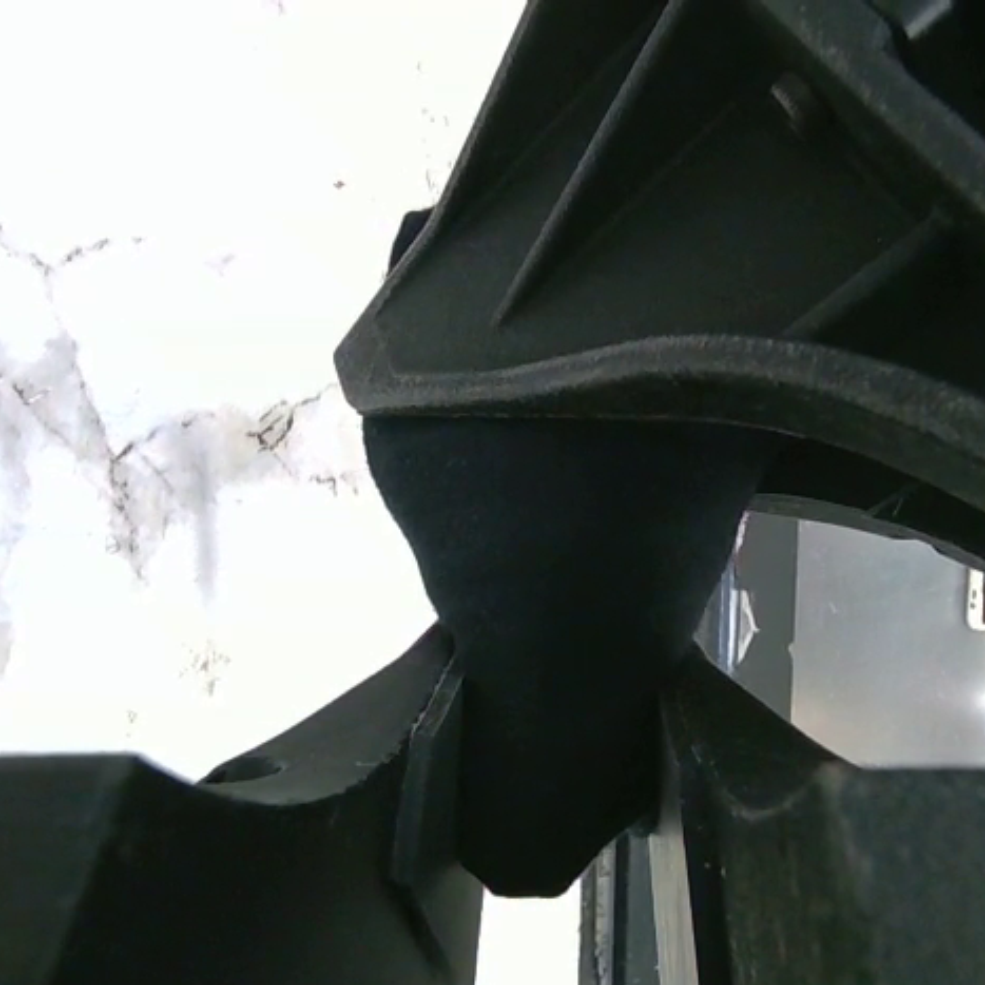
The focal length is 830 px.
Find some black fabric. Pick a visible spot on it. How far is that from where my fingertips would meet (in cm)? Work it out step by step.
Where the fingertips would meet: at (573, 620), depth ≈ 14.9 cm
Black fabric: at (572, 543), depth ≈ 10.2 cm
Ahead = object depth − fingertip depth = 10.2 − 14.9 = -4.7 cm
Right of the fingertips ≈ 0.2 cm
Down from the fingertips ≈ -1.5 cm
Distance = √(ahead² + right² + down²) = √((-4.7)² + 0.2² + (-1.5)²) = 4.9 cm
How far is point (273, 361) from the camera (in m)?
0.21
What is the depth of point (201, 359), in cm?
19.4
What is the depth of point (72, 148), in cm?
17.1
